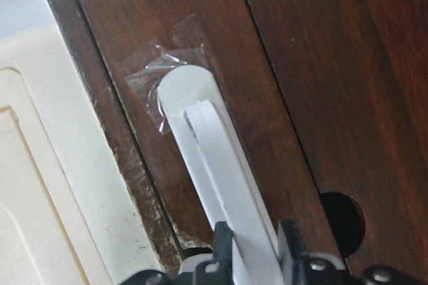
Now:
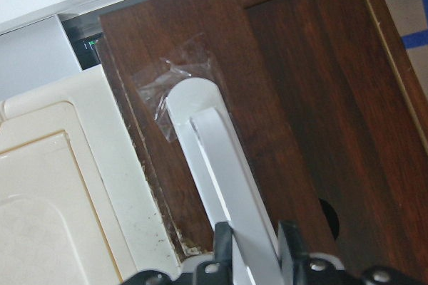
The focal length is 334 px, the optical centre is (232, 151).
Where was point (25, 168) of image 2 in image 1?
out of view
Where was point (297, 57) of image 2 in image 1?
[317, 8]
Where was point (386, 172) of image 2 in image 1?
[427, 160]
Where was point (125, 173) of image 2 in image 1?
[93, 163]
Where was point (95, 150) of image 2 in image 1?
[52, 134]
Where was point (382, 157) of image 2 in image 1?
[422, 141]
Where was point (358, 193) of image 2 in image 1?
[390, 186]
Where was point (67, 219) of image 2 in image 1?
[21, 222]
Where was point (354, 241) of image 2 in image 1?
[383, 245]
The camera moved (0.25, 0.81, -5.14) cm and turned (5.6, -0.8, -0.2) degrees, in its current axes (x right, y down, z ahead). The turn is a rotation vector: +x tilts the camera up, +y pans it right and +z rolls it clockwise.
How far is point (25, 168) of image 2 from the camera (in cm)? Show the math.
In image 1: out of view, so can't triangulate
Depth by eye: about 21.8 cm
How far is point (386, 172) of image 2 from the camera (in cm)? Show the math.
In image 1: (427, 160)
Lens distortion: small
With the camera's turn undone = (427, 160) rotated by (-5.6, 0.8, 0.2) degrees = (435, 194)
Disparity in x = 435 - 386 = 49 px
Pixels from centre = 435 - 232 = 203 px
Depth = (focal length * move right - pixels from centre * move ahead) / disparity = (334 * 0.25 - 203 * (-5.14)) / 49 = (83.5 - (-1043.42)) / 49 = 1126.92 / 49 = 23.0 cm
